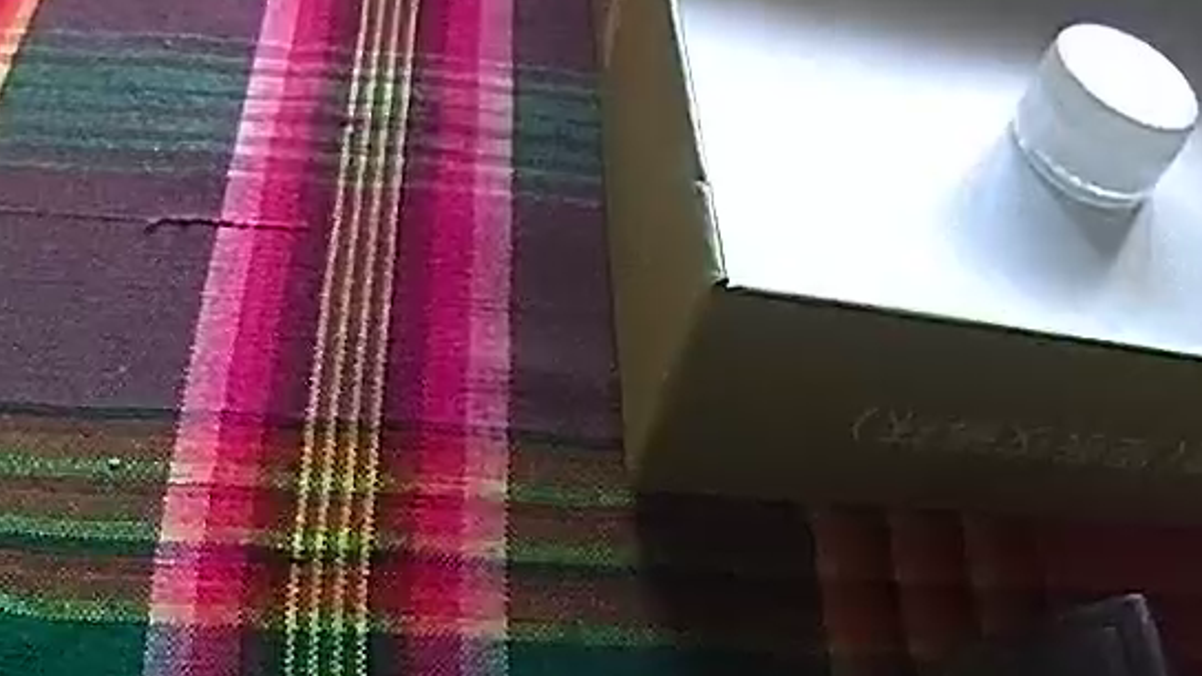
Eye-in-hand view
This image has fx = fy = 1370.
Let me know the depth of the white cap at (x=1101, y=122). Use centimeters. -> 20.6 centimeters.
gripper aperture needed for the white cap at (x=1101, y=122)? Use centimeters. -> 2.6 centimeters.
